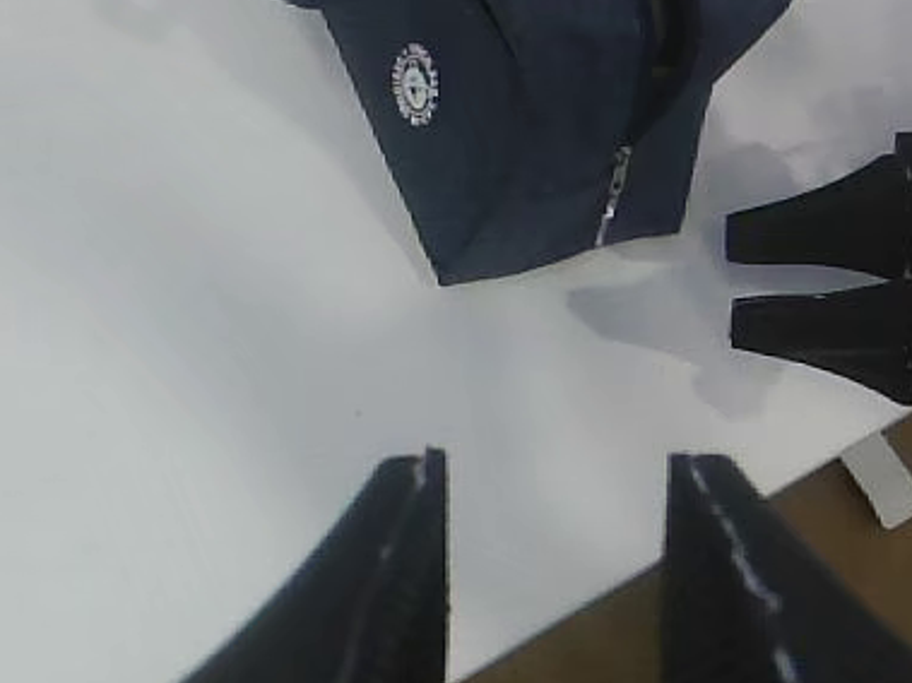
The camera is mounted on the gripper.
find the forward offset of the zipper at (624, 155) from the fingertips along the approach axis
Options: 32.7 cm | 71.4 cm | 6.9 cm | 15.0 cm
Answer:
32.7 cm
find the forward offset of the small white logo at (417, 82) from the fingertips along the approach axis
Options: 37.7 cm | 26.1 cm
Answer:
37.7 cm
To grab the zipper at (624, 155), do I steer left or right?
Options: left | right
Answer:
right
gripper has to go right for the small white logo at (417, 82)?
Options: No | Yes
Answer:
No
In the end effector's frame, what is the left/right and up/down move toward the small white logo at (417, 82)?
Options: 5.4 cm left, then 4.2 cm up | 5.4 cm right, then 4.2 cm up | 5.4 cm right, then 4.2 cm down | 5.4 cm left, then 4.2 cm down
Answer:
5.4 cm left, then 4.2 cm down
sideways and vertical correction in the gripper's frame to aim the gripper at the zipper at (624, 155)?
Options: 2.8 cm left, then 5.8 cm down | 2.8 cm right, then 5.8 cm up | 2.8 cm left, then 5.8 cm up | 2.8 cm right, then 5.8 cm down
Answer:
2.8 cm right, then 5.8 cm down
